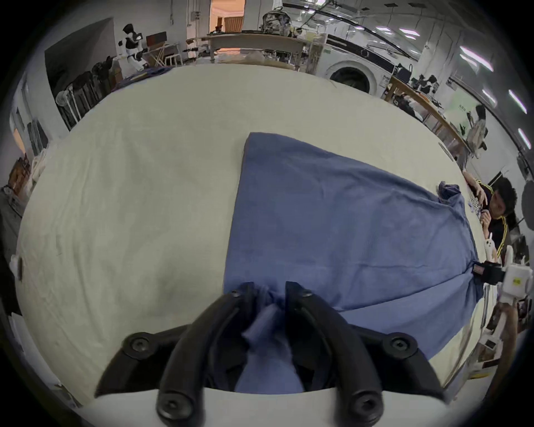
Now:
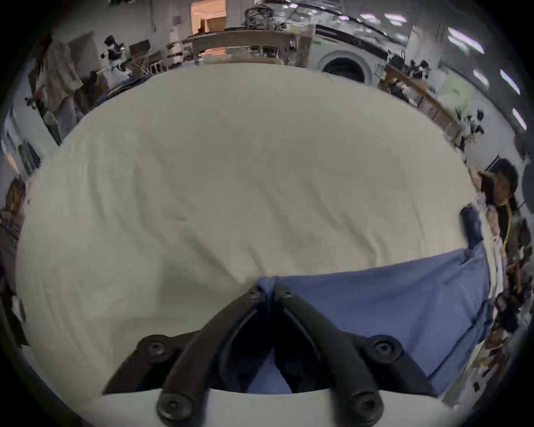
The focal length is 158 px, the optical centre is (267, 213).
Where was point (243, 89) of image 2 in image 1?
[256, 88]
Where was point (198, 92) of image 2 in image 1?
[219, 87]
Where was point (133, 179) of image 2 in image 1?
[170, 139]
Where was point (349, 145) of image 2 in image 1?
[335, 133]
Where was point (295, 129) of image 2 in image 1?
[294, 119]
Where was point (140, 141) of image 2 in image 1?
[174, 117]
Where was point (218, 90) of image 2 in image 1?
[236, 87]
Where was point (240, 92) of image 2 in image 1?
[254, 90]
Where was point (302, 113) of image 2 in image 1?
[301, 109]
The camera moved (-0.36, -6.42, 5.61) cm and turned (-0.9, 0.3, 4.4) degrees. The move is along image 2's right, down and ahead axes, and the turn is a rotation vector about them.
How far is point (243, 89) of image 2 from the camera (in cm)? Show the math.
In image 1: (256, 88)
Lens distortion: too large to triangulate
Depth by eye ≈ 25.7 cm
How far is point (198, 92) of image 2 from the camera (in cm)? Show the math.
In image 1: (219, 87)
Lens distortion: too large to triangulate
Depth by eye ≈ 24.4 cm
